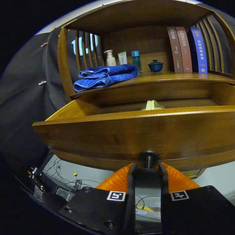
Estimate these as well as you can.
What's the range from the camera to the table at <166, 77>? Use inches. I'd estimate 9.4 in.
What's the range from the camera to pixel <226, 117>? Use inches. I'd estimate 2.7 in.
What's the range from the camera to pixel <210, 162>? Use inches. I'd estimate 3.8 in.
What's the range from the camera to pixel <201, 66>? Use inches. I'd estimate 10.8 in.
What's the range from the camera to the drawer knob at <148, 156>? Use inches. I'd estimate 4.9 in.
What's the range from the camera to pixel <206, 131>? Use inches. I'd estimate 3.4 in.
